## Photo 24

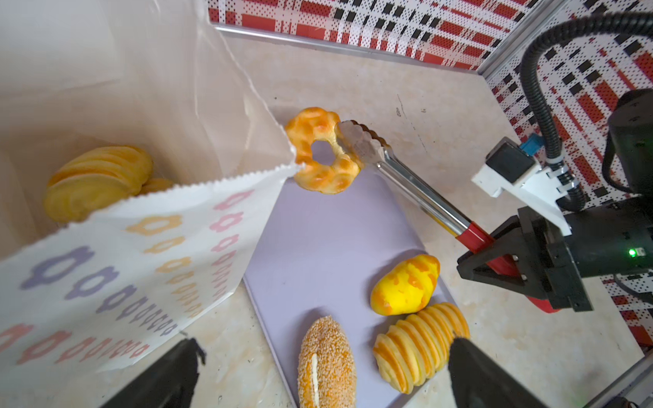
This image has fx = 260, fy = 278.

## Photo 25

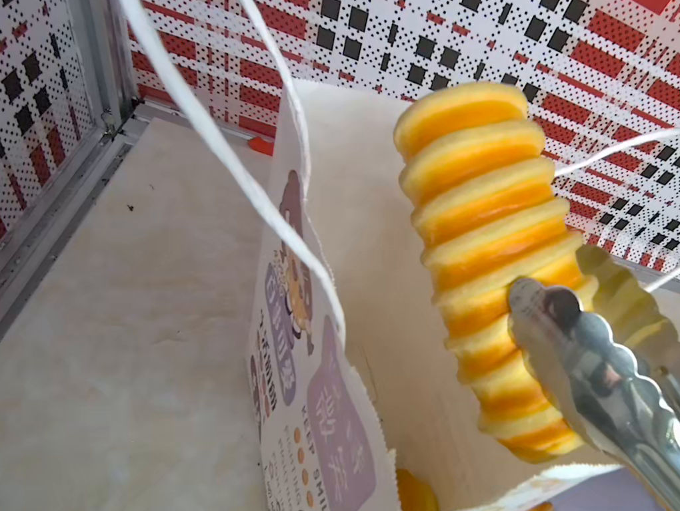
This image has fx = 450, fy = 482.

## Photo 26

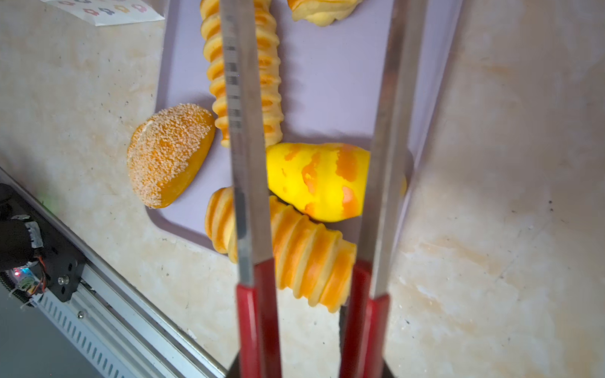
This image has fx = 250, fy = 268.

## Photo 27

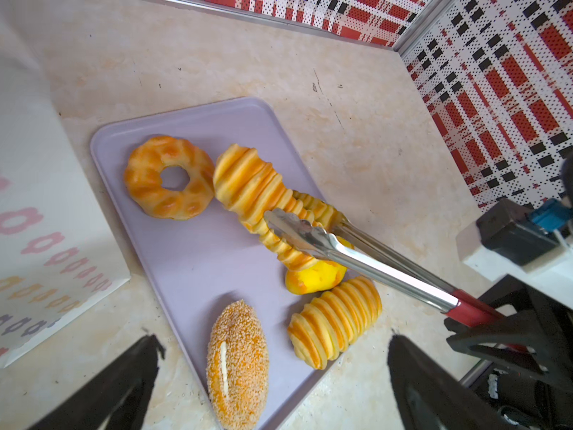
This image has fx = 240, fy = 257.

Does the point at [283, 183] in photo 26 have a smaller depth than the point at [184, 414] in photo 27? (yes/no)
Yes
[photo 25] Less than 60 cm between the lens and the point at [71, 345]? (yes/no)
Yes
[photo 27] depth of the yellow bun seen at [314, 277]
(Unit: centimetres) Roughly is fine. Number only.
31
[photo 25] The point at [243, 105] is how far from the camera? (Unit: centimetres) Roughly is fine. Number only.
66
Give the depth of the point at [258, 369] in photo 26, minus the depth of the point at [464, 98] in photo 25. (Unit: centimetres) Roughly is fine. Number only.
-9
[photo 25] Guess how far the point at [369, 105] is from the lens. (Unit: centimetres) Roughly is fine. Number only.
26
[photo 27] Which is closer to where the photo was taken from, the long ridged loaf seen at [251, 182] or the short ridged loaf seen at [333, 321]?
long ridged loaf
